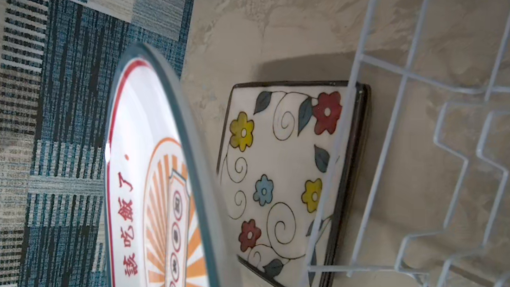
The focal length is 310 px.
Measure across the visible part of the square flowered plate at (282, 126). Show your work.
Physical size ~ 21.5 cm
Edges: (264, 278), (302, 82)
Size in pixels = sqrt((302 - 264)**2 + (278 - 82)**2) = 200 px
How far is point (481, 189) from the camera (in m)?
0.248
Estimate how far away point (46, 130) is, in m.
0.626
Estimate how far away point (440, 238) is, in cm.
26.9
